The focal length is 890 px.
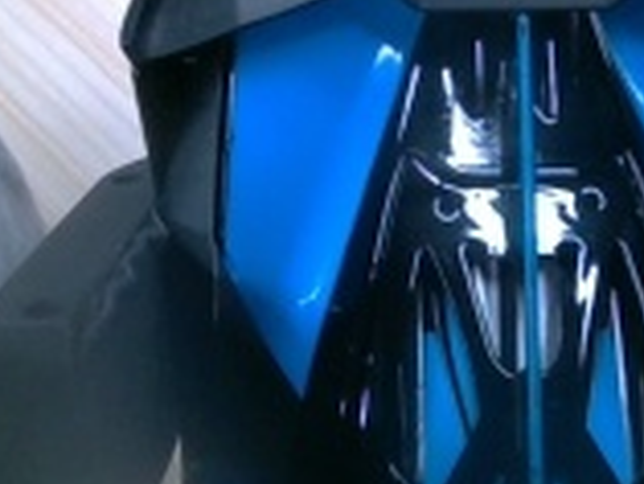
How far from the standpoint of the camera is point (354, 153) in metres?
0.078

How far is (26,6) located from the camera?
0.287 metres

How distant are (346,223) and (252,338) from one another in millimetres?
13

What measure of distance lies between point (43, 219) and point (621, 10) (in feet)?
0.665

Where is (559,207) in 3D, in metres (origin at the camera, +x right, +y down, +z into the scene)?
(0.021, -0.003, 0.078)

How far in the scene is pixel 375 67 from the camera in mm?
78

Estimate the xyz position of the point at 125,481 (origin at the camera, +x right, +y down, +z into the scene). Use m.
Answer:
(-0.016, 0.019, 0.077)

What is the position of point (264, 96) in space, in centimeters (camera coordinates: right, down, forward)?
(-0.5, -1.3, 8.0)

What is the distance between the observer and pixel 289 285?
79 mm

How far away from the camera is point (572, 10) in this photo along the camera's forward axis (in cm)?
7.4

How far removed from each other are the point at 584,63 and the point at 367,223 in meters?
0.024

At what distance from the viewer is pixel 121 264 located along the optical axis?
0.077 m

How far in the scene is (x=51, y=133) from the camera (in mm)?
262

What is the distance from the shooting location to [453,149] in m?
0.079

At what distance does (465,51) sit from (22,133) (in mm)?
211

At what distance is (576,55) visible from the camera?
0.076 metres
